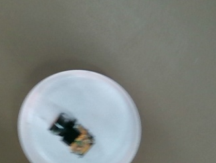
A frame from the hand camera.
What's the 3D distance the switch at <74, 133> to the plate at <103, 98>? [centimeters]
7cm
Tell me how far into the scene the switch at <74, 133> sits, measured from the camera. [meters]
0.38m
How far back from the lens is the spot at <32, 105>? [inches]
16in
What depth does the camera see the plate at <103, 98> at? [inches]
16in
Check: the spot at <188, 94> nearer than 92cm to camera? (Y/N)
Y
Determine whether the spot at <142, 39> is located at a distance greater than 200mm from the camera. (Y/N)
Y
